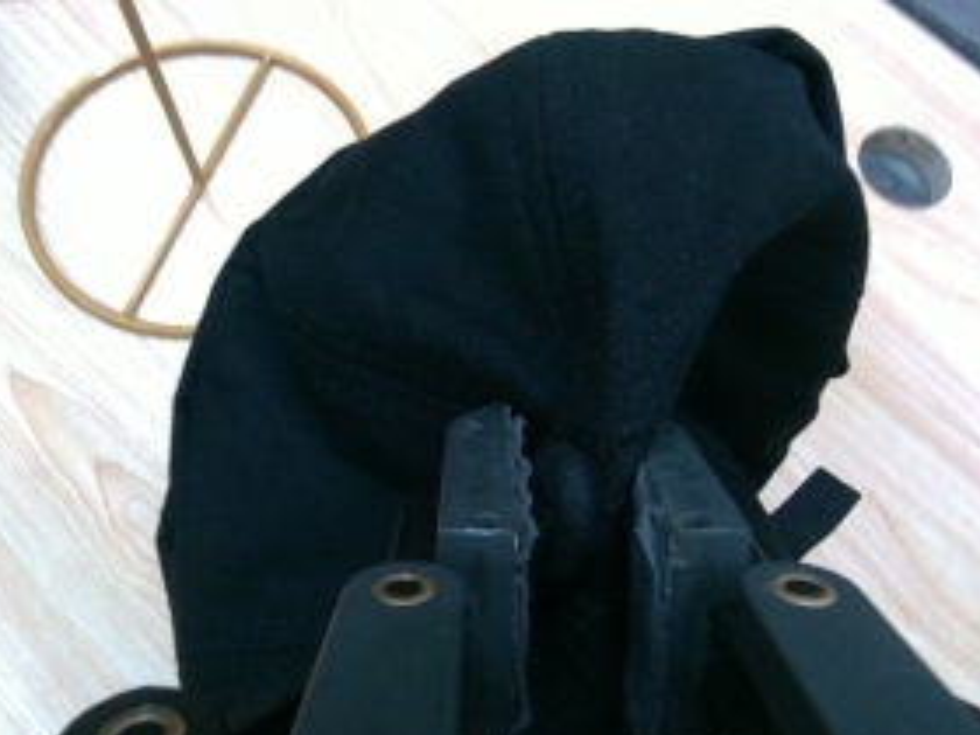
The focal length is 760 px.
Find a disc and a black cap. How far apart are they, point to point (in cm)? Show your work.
Disc: pixel (904, 166), depth ≈ 39.0 cm
Black cap: pixel (526, 299), depth ≈ 9.9 cm
Gap in the image plane ≈ 23.6 cm
Depth gap = 39.0 - 9.9 = 29.1 cm
Straight-line distance = sqrt(gap in the image plane^2 + depth gap^2) = sqrt(23.6^2 + 29.1^2) = 37.5 cm
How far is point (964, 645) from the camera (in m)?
0.313
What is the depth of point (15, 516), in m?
0.296
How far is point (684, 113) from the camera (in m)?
0.100
